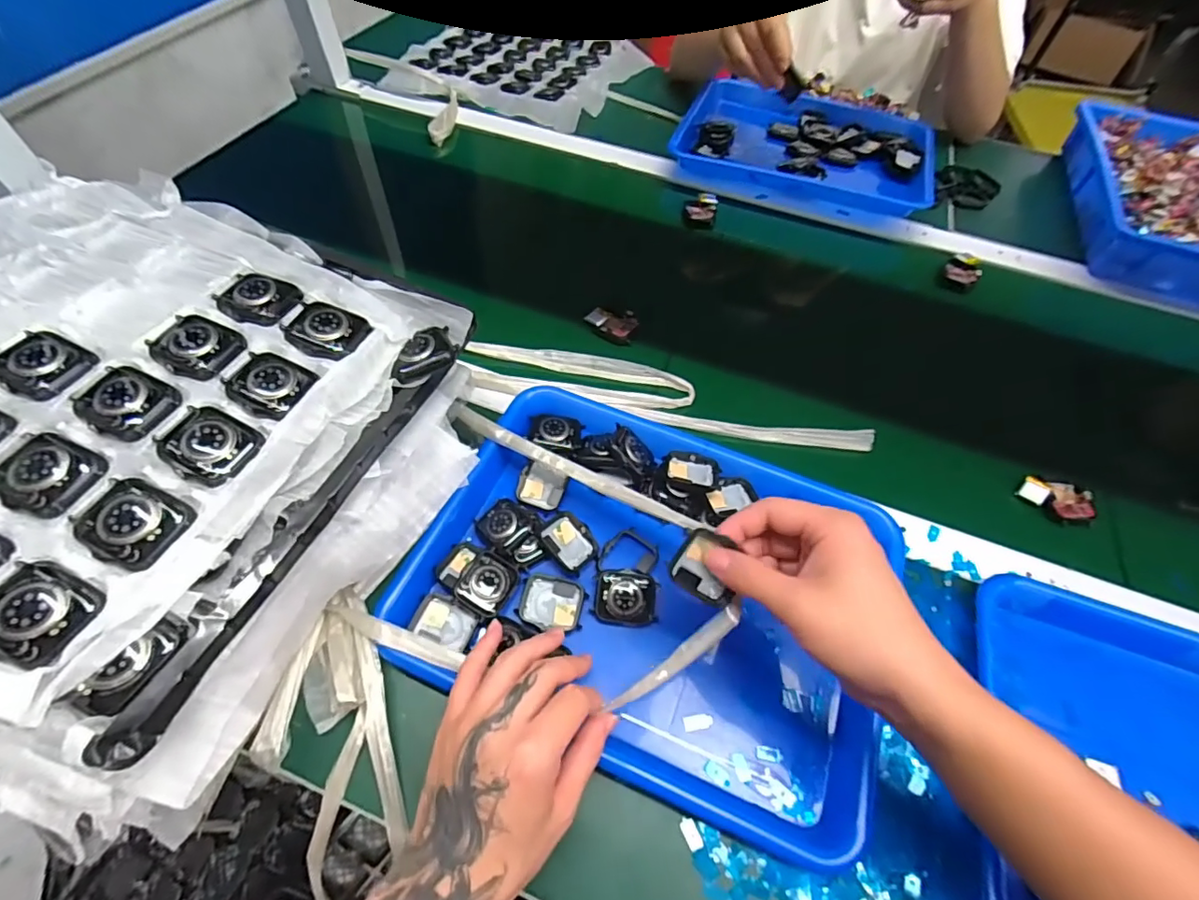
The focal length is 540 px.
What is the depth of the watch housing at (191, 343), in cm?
31.3
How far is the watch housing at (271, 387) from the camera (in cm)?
31.0
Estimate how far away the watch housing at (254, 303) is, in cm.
34.3
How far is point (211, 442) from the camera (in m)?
0.281
